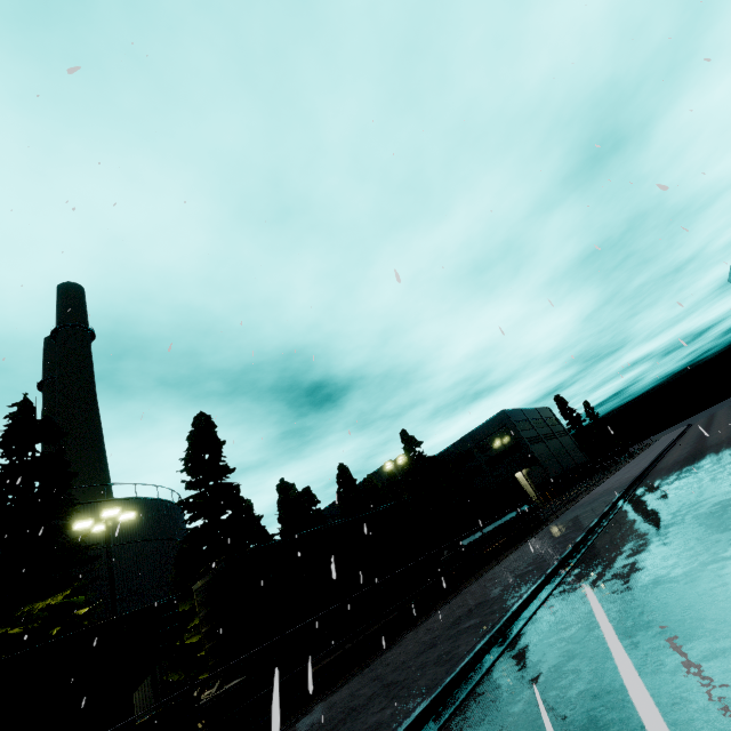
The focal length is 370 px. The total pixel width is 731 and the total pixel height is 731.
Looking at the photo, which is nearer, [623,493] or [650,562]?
[650,562]

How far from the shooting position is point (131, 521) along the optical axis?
989 inches

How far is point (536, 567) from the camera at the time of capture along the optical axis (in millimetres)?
14180

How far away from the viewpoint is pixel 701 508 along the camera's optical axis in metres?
11.8

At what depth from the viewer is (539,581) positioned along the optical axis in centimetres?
1164

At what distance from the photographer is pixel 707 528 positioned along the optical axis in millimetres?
9703

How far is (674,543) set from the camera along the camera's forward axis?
9.87 metres

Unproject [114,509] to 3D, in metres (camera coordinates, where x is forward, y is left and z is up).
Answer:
(17.28, 11.85, -6.83)

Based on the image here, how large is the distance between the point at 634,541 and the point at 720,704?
9.54 m

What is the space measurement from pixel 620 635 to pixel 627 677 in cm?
842

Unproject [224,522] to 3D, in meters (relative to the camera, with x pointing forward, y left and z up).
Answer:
(25.05, 9.67, -10.76)

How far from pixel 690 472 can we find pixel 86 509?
3574cm

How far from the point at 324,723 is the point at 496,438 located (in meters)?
58.7

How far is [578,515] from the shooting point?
22.7 meters

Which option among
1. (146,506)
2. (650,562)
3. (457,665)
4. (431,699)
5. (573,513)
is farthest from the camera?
(146,506)

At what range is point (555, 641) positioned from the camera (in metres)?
7.61

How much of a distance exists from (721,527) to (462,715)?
8.09 m

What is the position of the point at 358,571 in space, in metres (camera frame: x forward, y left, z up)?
(19.20, 0.39, -10.83)

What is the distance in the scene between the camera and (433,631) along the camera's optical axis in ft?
40.7

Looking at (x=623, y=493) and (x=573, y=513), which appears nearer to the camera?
(x=623, y=493)

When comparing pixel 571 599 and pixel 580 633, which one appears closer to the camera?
pixel 580 633

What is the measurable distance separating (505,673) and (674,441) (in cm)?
5518

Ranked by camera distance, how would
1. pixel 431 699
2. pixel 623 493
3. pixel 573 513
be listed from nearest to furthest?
pixel 431 699, pixel 623 493, pixel 573 513
